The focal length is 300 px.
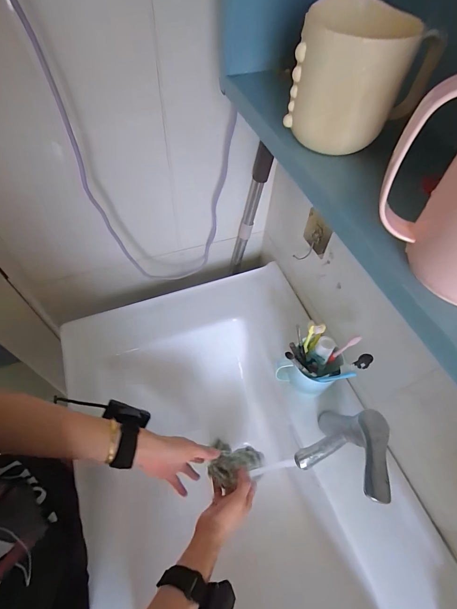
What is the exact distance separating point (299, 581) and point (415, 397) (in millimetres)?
352

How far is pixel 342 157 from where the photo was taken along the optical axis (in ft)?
0.81

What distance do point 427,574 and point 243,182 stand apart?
66.6 cm

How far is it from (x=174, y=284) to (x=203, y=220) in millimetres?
182

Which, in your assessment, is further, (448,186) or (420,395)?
(420,395)

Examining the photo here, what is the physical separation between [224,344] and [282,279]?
19.0 cm

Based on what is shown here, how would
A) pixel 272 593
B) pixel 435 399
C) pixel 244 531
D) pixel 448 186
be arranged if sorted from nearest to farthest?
1. pixel 448 186
2. pixel 435 399
3. pixel 272 593
4. pixel 244 531

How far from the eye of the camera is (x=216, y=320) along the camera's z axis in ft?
2.11

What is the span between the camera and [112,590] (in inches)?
18.81

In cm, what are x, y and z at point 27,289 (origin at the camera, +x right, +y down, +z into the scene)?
(-41.2, -3.1, 61.9)

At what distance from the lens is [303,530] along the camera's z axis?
545 millimetres

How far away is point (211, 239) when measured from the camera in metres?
0.68

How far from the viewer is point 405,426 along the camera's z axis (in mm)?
437

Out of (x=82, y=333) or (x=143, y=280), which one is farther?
(x=143, y=280)

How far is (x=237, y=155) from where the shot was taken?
20.29 inches

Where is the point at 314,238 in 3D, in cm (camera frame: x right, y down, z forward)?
(14.8, -11.5, 52.6)

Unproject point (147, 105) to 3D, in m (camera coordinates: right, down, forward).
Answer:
(-0.116, -0.285, 0.433)

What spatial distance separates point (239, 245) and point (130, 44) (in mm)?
404

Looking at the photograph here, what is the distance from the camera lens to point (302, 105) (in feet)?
0.76

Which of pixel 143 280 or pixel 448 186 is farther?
pixel 143 280

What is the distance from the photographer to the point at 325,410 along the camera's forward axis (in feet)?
1.80

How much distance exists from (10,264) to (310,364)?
58.1 centimetres

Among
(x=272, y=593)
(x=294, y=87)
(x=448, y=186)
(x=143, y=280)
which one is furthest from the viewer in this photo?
(x=143, y=280)
